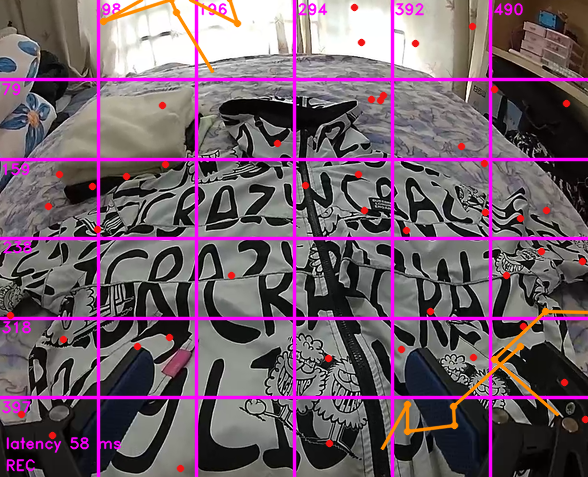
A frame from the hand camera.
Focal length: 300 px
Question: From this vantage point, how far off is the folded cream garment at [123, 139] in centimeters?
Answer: It's about 46.6cm away.

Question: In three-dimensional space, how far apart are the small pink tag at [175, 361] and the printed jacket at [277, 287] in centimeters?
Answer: Straight line: 12.7cm.

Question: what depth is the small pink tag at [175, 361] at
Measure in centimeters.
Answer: About 23.8cm from the camera.

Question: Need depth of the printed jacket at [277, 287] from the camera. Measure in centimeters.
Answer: Maybe 30.3cm.

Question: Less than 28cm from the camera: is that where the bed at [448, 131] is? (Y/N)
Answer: N

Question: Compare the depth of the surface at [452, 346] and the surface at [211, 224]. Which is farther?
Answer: The surface at [211, 224] is the more distant one.

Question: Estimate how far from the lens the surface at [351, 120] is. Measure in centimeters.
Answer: The depth is 57.2cm.

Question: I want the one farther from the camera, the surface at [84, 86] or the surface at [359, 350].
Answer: Farther: the surface at [84, 86]

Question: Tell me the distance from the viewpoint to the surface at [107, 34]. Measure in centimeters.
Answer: 95.0cm.

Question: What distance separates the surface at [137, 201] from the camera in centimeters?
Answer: Roughly 42.1cm.

